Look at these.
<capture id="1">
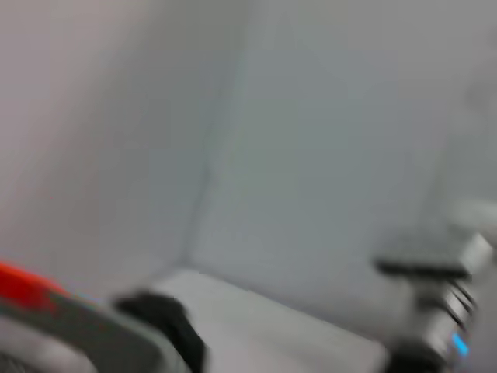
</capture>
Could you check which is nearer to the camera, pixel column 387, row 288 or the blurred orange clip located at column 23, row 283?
The blurred orange clip located at column 23, row 283.
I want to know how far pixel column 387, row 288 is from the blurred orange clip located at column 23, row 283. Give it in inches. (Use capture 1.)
Roughly 26.0 inches.
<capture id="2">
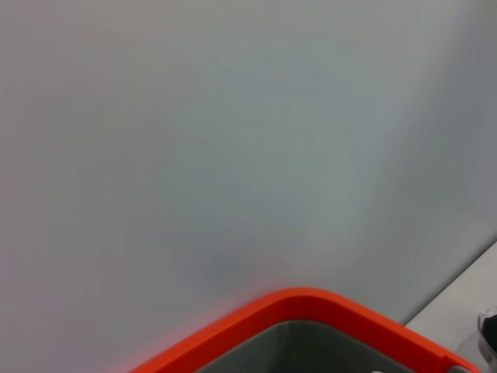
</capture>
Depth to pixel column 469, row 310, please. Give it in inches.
Roughly 24.0 inches.
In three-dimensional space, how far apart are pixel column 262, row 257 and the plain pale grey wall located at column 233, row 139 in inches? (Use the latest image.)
Roughly 3.9 inches.
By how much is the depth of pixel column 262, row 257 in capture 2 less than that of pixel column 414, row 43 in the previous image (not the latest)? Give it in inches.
17.6 inches.
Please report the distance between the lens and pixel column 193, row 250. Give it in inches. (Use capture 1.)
Roughly 36.3 inches.
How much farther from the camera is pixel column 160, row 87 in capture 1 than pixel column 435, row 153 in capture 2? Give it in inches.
6.6 inches.
